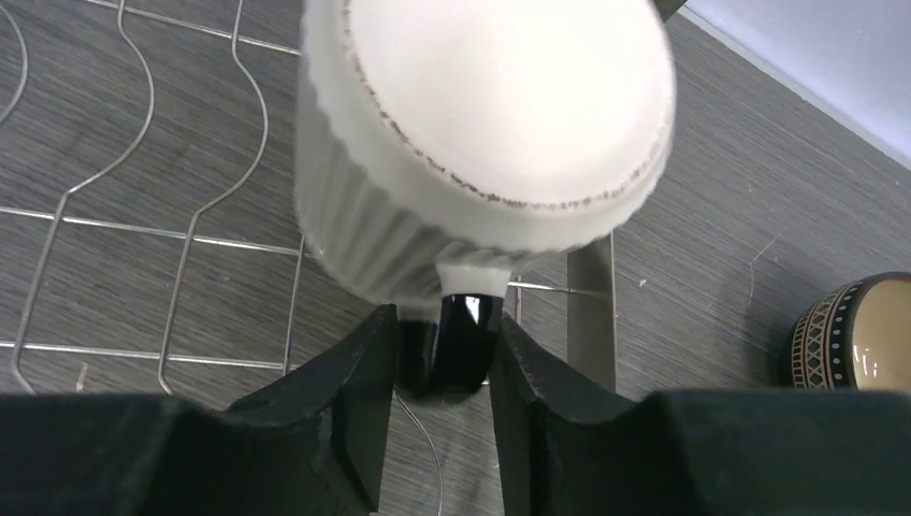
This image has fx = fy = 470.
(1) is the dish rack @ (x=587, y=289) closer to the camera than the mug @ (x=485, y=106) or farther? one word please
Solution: farther
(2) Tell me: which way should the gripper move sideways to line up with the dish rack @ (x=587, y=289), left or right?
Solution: right
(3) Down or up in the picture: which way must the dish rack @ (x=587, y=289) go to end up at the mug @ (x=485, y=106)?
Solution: up
